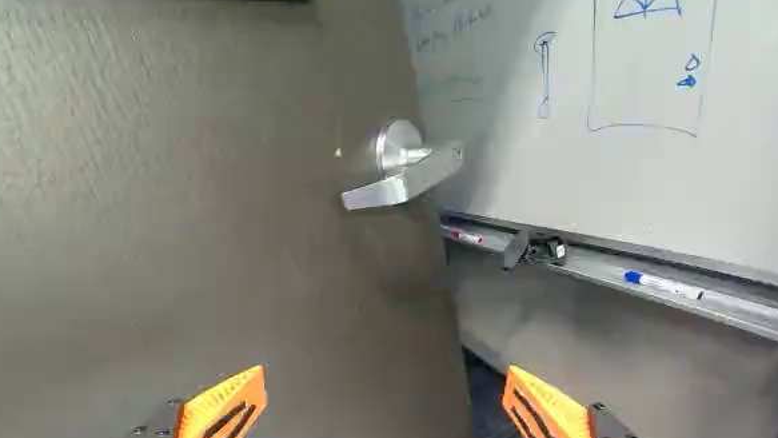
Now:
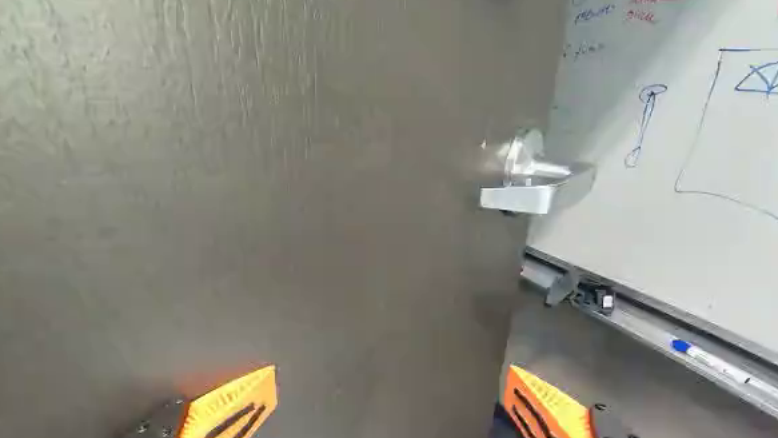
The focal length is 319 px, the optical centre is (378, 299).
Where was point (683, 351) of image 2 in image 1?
[636, 282]
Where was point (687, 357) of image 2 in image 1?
[640, 286]
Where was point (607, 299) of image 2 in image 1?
[560, 249]
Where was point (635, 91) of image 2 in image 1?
[529, 44]
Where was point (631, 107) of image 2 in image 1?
[530, 61]
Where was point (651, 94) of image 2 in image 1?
[543, 43]
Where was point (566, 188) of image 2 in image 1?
[415, 173]
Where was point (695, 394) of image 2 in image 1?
[669, 318]
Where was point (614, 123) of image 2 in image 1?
[519, 79]
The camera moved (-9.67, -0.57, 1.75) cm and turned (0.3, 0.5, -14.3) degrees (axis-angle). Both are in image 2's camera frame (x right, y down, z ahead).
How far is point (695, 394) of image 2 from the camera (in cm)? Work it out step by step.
Same point in image 1: (669, 318)
Lens distortion: too large to triangulate
Depth by eye ≈ 73.1 cm
